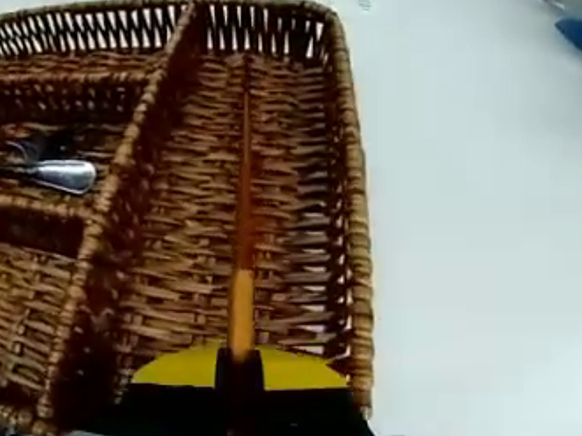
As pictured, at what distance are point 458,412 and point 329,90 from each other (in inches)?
7.29

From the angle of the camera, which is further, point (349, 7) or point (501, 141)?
point (349, 7)

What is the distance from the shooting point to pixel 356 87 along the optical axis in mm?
261

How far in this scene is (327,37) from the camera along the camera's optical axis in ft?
0.71

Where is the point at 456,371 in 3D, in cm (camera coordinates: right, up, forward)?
(8.3, -7.6, 15.9)

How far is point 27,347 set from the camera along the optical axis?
0.13m

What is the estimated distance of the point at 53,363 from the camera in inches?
3.79

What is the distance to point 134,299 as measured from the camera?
0.15 m

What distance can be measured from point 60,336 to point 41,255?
7.6 centimetres

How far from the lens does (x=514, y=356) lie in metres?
0.17

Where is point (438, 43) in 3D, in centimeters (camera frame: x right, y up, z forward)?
(14.9, 16.3, 31.1)

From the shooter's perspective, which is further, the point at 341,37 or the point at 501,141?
the point at 501,141

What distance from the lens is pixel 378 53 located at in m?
0.29

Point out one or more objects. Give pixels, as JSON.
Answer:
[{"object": "thin orange-brown stick", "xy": [243, 213]}]

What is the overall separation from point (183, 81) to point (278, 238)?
112 mm

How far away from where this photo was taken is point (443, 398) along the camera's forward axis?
0.15 metres

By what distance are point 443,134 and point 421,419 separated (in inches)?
7.43
